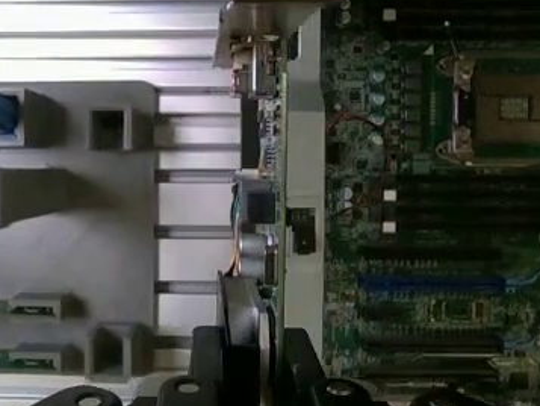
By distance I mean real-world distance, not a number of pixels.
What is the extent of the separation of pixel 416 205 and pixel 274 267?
0.275 m

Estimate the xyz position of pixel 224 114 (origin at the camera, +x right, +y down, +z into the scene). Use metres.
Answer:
(-0.033, -0.063, 0.421)

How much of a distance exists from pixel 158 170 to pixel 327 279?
140mm

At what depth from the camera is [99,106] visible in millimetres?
371

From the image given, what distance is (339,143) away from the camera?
40.3 centimetres

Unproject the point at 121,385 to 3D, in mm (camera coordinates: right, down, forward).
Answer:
(-106, 130, 417)

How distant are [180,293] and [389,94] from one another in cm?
19.9

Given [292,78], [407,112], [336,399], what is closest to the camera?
[336,399]

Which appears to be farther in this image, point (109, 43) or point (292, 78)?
point (109, 43)

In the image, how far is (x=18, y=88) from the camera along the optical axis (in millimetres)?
366

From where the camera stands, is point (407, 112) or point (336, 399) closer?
point (336, 399)

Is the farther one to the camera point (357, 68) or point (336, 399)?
point (357, 68)

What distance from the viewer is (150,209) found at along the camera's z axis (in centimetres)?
41.6

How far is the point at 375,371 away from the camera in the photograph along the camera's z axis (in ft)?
1.356

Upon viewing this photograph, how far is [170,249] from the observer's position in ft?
1.385

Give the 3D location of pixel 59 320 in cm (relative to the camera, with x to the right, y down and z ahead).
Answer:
(-14.8, 8.3, 40.7)

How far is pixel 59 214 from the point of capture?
40.9 cm

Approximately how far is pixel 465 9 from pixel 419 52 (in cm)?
4.0

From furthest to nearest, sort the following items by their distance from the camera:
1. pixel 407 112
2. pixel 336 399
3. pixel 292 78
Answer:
pixel 407 112 → pixel 292 78 → pixel 336 399

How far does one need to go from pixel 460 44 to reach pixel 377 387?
0.235 meters

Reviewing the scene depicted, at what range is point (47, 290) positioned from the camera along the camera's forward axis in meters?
0.410

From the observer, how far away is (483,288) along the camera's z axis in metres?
0.415

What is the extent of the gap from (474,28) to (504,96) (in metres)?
0.049
